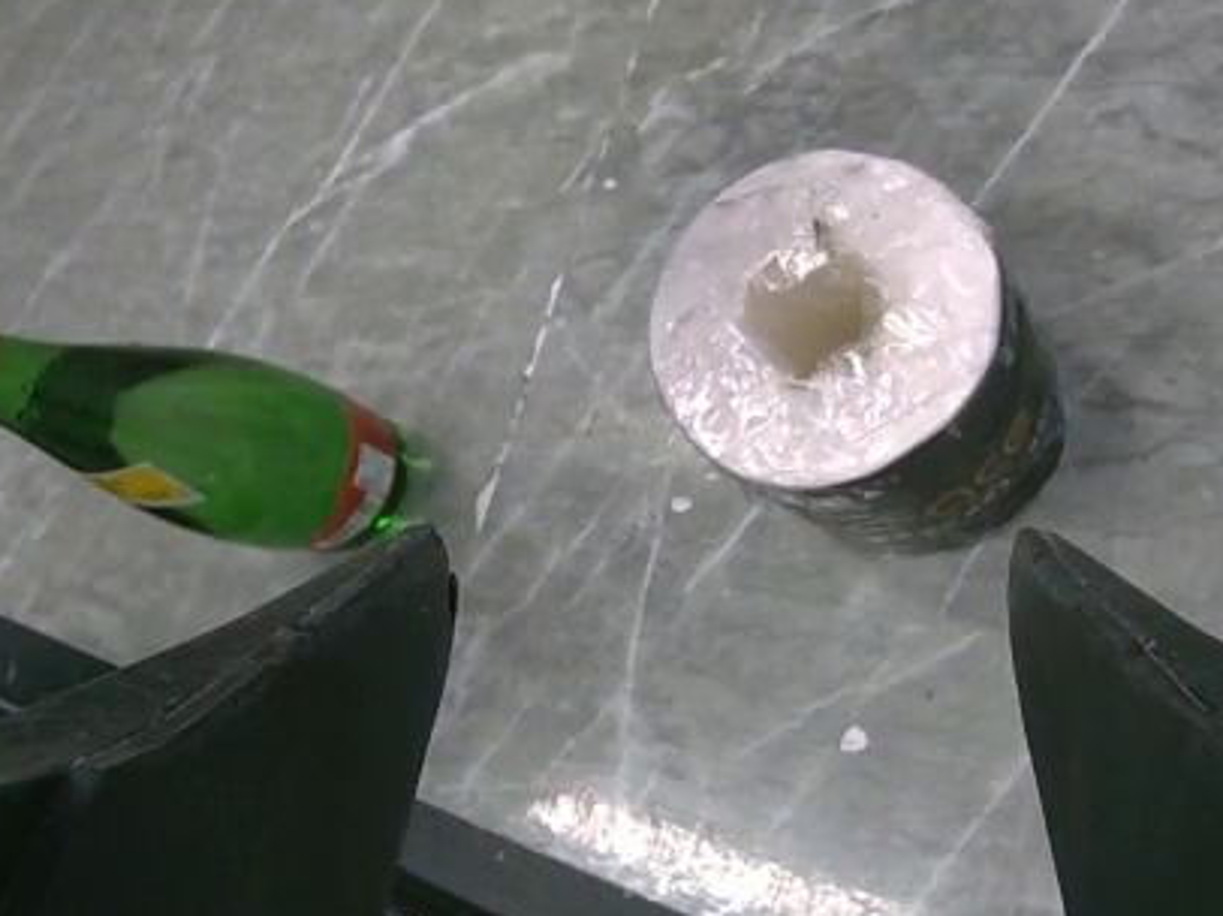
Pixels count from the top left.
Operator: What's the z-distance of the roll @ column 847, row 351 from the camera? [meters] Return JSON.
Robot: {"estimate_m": 0.311}
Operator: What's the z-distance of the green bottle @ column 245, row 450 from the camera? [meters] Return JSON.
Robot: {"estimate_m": 0.414}
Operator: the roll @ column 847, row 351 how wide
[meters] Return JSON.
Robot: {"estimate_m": 0.094}
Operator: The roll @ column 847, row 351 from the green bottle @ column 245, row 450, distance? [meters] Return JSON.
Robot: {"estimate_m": 0.230}
